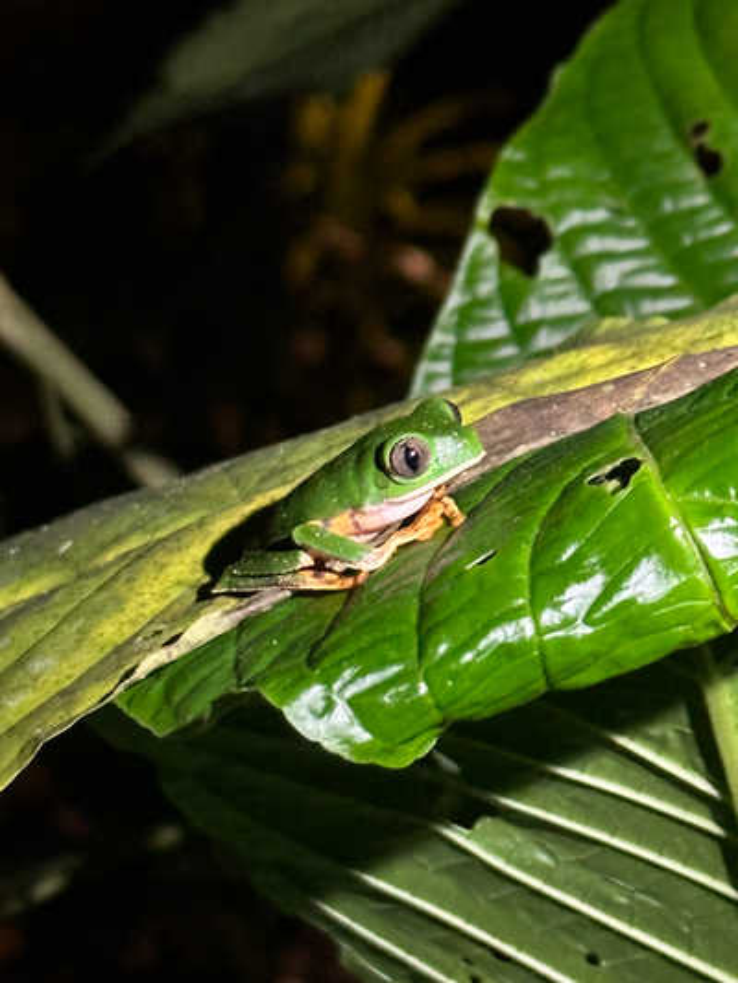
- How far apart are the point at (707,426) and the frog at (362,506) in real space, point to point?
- about 8 cm
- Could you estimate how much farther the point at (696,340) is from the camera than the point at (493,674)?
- about 5 cm
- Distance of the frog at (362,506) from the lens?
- about 32 cm
